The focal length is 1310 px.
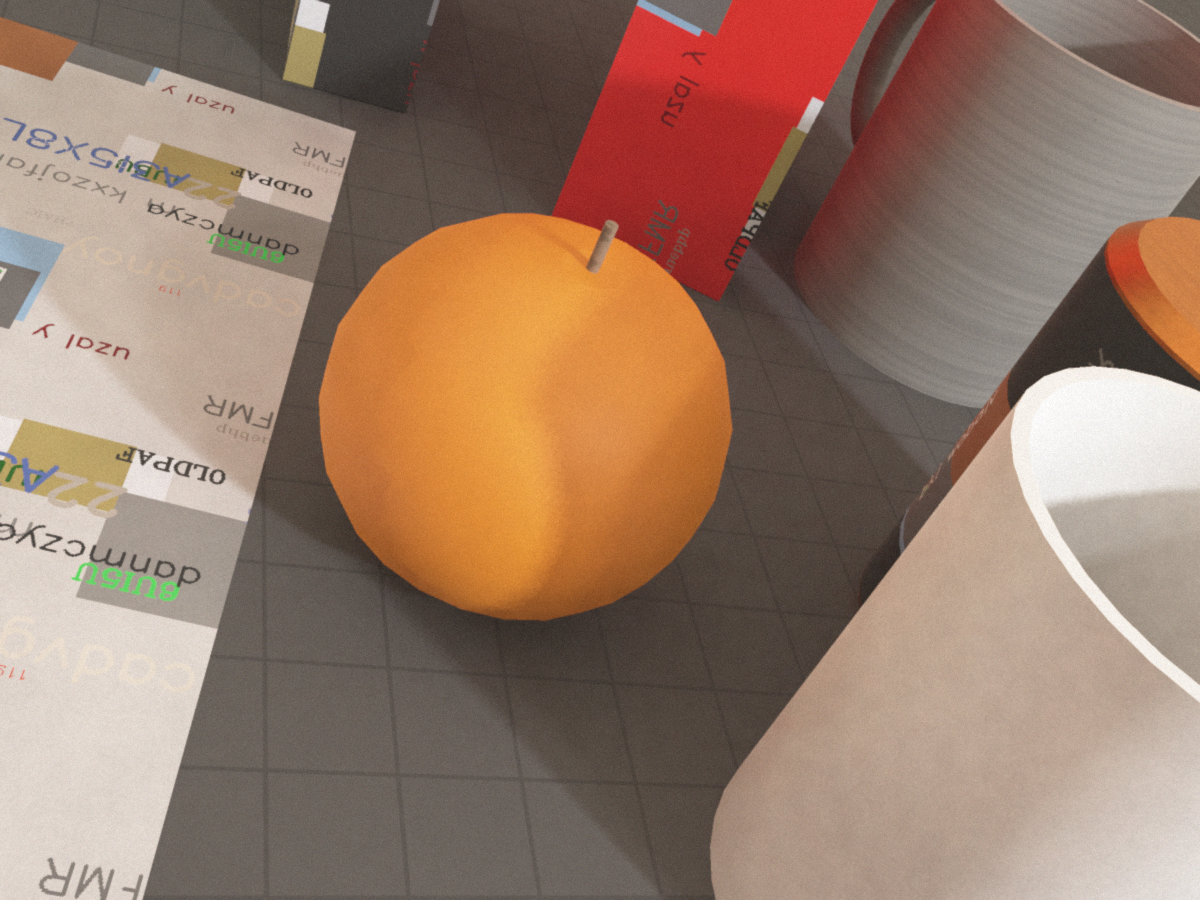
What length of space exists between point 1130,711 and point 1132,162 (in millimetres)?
224

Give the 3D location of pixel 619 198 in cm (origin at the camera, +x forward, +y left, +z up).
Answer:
(38.6, -0.6, 7.4)

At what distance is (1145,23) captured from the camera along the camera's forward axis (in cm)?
40.3

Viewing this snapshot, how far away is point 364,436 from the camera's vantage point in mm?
235

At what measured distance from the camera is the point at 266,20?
42.1 cm

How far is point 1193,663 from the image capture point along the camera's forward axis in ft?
0.80

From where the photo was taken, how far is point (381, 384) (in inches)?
9.13

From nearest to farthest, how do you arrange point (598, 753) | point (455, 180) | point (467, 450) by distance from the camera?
1. point (467, 450)
2. point (598, 753)
3. point (455, 180)

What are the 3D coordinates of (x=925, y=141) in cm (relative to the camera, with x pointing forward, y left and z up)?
(37.0, -9.2, 8.7)

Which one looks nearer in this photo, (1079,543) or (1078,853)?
(1078,853)

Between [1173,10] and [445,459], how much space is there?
811 millimetres

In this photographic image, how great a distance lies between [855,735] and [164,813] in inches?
4.51

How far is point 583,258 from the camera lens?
243 mm

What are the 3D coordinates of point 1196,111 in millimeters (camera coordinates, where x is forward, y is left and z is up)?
(340, -155, 88)

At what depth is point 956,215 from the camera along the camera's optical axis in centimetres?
36.9

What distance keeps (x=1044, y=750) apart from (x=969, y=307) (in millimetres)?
224

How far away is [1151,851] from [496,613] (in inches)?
4.86

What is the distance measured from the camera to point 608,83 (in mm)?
367

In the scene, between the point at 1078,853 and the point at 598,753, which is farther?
the point at 598,753

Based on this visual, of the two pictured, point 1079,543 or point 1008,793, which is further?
point 1079,543

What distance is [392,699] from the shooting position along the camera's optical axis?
0.25 metres

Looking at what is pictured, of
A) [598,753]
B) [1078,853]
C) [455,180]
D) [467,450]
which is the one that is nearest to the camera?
[1078,853]

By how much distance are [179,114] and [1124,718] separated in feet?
0.98
